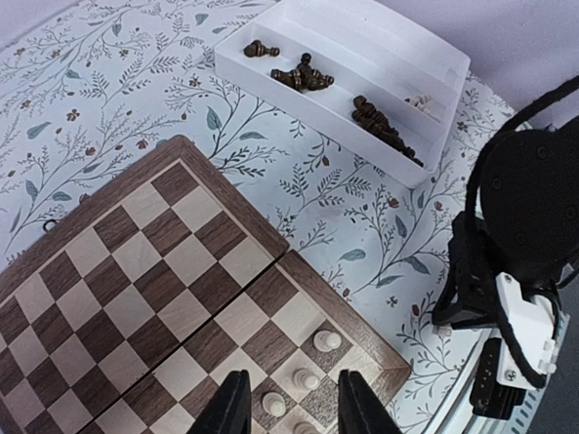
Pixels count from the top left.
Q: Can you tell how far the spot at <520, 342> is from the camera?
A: About 6.3 in.
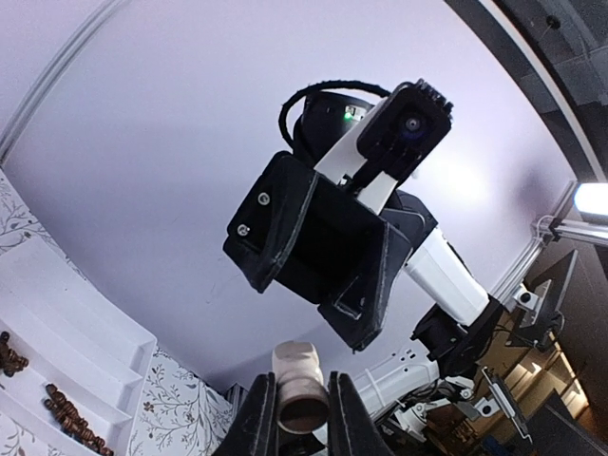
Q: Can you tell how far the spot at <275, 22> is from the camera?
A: About 21.2 in.
